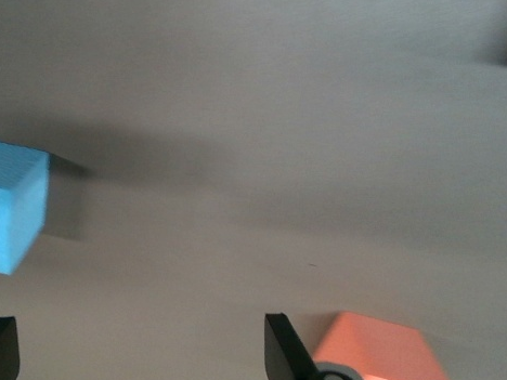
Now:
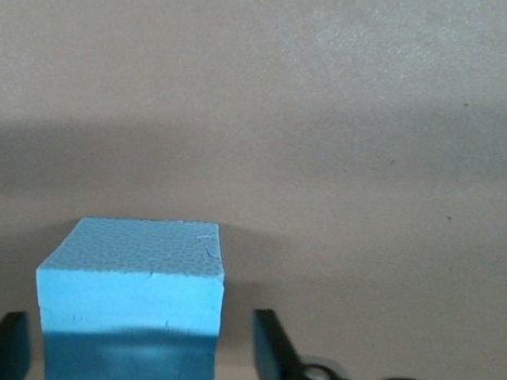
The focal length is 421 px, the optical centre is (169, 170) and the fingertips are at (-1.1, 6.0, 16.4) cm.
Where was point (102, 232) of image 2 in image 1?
out of view
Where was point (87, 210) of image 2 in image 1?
out of view
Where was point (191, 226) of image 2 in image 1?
[27, 152]
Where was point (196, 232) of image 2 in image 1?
[27, 157]
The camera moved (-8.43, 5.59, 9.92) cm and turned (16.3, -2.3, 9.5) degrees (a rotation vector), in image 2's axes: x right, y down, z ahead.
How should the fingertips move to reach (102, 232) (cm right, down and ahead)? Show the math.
Match in image 1: out of view, so can't triangulate
Depth ≈ 16.2 cm
Right of the camera = (x - centre x) * depth / focal length = (102 - 169) * 16.2 / 421 = -2.6 cm
Down from the camera = (y - centre y) * depth / focal length = (232 - 170) * 16.2 / 421 = 2.4 cm
Offset = (right, down, depth) - fingertips = (-2.6, 2.4, 16.2) - (-1.1, 6.0, 16.4) = (-1.5, -3.6, -0.2) cm
Between the fingers? no
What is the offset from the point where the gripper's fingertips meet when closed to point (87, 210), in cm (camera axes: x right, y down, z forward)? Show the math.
Match in image 1: out of view, so can't triangulate
Depth ≈ 18.2 cm
Right of the camera = (x - centre x) * depth / focal length = (87 - 169) * 18.2 / 421 = -3.5 cm
Down from the camera = (y - centre y) * depth / focal length = (210 - 170) * 18.2 / 421 = 1.7 cm
Offset = (right, down, depth) - fingertips = (-3.5, 1.7, 18.2) - (-1.1, 6.0, 16.4) = (-2.4, -4.3, 1.8) cm
Between the fingers? no
